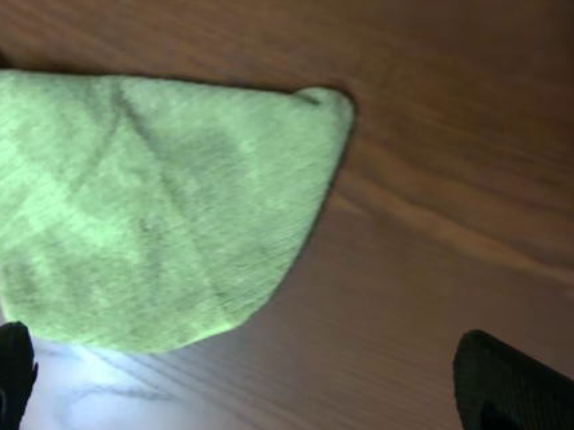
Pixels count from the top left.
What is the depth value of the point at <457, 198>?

~32 cm

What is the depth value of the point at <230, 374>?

~32 cm

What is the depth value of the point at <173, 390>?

~32 cm

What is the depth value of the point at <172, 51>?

~31 cm

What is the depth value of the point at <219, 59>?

~31 cm

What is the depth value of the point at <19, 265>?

~31 cm

